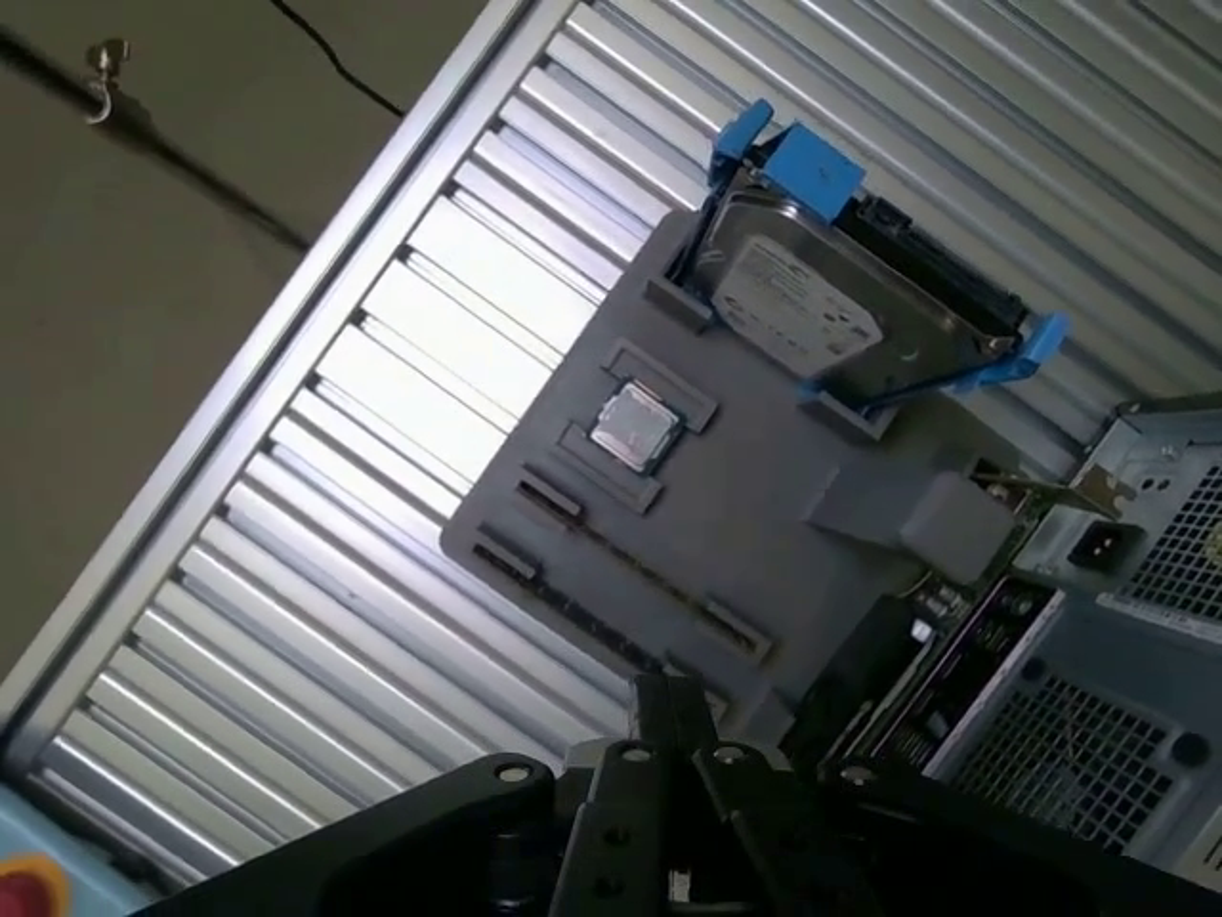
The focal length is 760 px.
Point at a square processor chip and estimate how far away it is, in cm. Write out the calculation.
Location: (638, 428)
Opposite edges: (606, 405), (665, 448)
Span in the image = sqrt((665 - 606)^2 + (448 - 405)^2) = 73 px
Real span: about 3.4 cm
Depth = focal length * real span / span in the image = 760 * 3.4 / 73 = 35.4 cm
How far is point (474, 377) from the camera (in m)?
0.376
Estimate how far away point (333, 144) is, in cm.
112.3
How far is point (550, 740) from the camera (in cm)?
37.8
